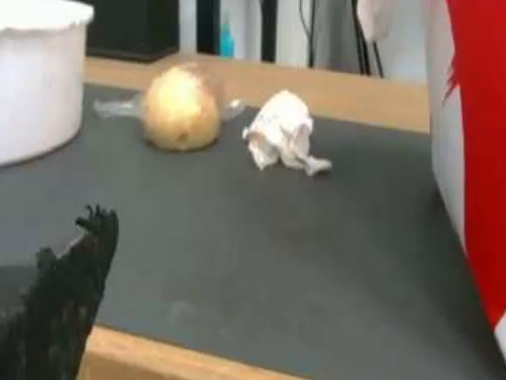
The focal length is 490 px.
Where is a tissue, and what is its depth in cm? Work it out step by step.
Location: (278, 134)
Endpoints: (250, 154), (312, 127)
Span in pixels = √((312 - 250)² + (154 - 127)²) = 68 px
Real span ≈ 6.4 cm
Depth = focal length × real span / span in pixels = 490 × 6.4 / 68 = 46.1 cm
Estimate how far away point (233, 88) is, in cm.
72.3
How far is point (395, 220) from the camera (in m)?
0.413
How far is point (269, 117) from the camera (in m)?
0.502
